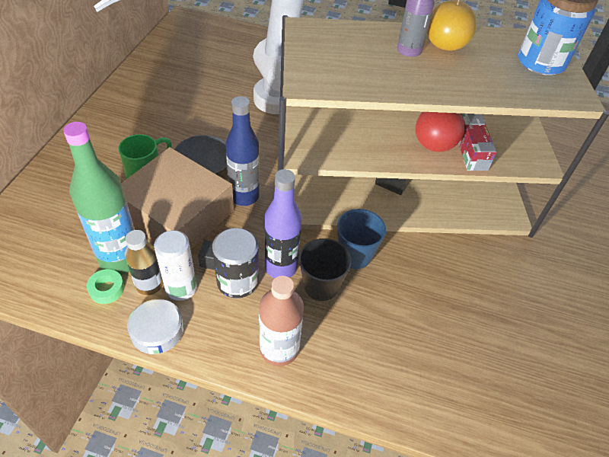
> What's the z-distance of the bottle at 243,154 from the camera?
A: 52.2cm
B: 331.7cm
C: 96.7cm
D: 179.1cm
C: 96.7cm
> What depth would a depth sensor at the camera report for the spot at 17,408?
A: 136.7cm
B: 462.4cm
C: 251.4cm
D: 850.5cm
A: 136.7cm
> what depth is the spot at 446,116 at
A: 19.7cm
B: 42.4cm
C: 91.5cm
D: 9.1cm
C: 91.5cm
